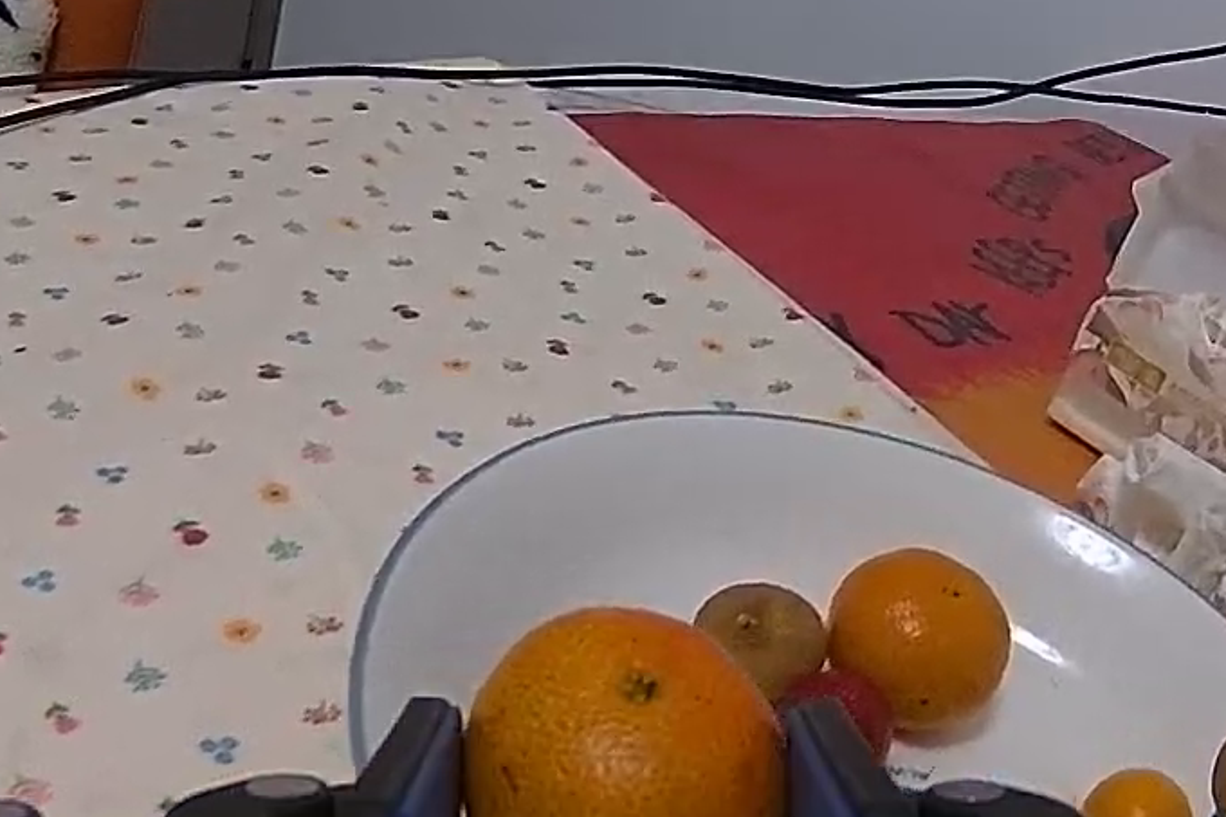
Viewed from the camera, which direction does the large orange located at [619, 751] move if it trades places with the small orange located at [909, 621]: left or right? Right.
After a 180-degree roll of the camera about its lens axis, is the small orange located at [909, 621] pictured to the left or right of the large orange located at [619, 751]? Left.
If a portrait-mode effect kept the foreground crisp and blurred the background, which of the small orange located at [909, 621] or the large orange located at [619, 751] would end up blurrier? The small orange.
